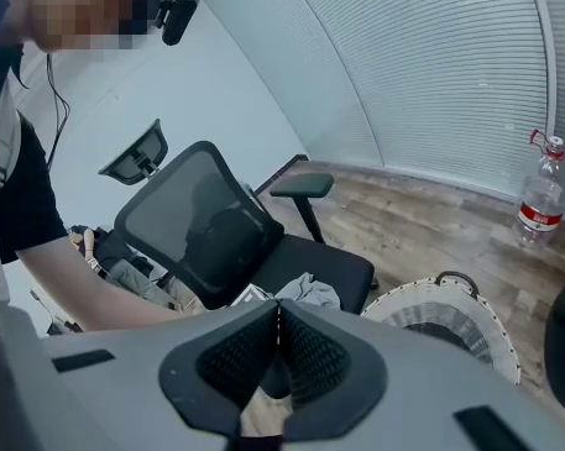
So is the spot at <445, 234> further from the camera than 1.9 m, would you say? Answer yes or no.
No
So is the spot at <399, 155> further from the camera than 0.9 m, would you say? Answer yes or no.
Yes
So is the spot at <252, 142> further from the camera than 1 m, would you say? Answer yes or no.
Yes
